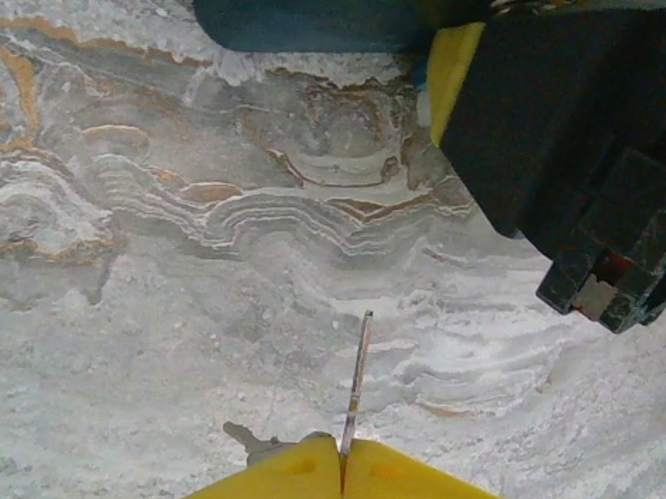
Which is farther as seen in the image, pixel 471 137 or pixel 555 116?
pixel 471 137

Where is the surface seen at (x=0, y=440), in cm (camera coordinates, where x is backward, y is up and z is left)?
(-12.6, -4.4, 7.7)

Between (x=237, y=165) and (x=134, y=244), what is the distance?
3.7 centimetres

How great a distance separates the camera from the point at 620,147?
12.8 centimetres

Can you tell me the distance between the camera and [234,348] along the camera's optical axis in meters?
0.158

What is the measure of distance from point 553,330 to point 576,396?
0.117 ft

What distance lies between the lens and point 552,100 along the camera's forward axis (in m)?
0.133

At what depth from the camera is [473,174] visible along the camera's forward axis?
0.155 metres

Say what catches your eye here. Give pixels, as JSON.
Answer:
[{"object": "key", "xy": [359, 378]}]

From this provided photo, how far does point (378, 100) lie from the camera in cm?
18.9

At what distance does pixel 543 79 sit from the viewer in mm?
134

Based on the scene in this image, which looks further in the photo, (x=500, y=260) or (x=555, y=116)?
(x=500, y=260)

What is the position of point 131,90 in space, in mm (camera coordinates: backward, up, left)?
(-144, 41, 52)

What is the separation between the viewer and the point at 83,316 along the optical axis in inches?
5.37

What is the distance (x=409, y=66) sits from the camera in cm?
19.7

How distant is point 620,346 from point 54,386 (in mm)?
250

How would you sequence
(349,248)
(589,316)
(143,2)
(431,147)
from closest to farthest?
(589,316) → (143,2) → (349,248) → (431,147)

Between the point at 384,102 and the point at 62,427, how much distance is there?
138mm
